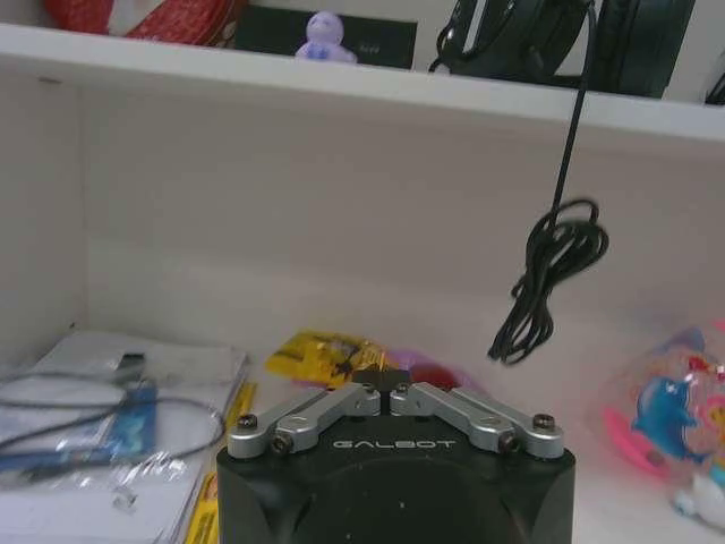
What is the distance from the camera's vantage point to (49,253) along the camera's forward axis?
51.1cm

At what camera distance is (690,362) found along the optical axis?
0.421 m

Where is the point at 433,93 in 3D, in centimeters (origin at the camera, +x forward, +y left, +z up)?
(26.5, -4.6, 11.0)

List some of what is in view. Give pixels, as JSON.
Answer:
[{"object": "black cable", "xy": [549, 279]}]

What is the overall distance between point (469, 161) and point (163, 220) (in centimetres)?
37.3

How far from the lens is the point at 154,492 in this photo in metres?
0.342

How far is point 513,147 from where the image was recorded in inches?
18.81

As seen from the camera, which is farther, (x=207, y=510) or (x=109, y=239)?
(x=109, y=239)

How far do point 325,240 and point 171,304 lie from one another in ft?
0.732

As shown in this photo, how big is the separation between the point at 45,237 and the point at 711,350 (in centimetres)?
70.8

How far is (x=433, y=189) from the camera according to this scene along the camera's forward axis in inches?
19.71

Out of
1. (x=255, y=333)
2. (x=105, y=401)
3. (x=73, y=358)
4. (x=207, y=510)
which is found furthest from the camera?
(x=255, y=333)

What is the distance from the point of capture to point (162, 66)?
0.280 m

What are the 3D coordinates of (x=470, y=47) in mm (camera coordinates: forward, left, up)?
(293, -76, 153)

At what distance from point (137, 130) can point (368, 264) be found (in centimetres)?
31.6

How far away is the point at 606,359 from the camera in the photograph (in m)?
0.528

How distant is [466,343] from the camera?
21.48 inches

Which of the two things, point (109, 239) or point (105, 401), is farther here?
point (109, 239)
